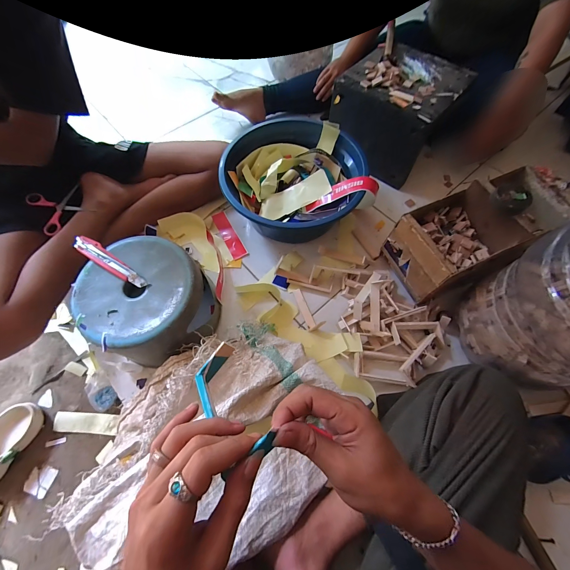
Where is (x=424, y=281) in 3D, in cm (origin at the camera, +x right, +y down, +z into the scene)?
(29.4, -0.7, 56.5)

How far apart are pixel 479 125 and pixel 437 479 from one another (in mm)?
841

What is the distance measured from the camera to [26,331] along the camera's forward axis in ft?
1.634

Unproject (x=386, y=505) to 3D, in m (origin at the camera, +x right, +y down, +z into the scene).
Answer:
(0.077, 0.167, 0.203)

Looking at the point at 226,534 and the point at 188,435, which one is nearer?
the point at 226,534

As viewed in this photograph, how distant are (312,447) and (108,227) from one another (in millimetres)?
701

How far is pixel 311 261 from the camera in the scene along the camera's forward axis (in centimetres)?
70.4

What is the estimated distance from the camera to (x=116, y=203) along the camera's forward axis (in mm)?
685

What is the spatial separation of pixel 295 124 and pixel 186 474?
2.535ft

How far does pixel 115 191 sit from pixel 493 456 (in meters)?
0.944

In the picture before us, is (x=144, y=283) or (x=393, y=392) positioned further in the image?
(x=393, y=392)

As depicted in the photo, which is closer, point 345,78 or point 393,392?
point 393,392

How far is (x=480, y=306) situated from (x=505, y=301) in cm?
5.9

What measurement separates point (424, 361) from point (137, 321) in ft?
1.873

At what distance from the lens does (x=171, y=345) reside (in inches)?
20.45

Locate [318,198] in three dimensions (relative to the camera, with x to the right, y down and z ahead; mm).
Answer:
(84, -218, 672)

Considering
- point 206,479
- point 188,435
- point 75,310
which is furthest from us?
point 75,310

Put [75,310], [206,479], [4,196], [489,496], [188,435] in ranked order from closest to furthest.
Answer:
[206,479] → [188,435] → [489,496] → [75,310] → [4,196]

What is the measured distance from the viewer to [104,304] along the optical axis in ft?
1.608

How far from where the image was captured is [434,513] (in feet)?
0.717

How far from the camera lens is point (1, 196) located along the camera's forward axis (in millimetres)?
604

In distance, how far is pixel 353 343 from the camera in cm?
58.9

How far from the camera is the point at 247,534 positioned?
1.319 feet
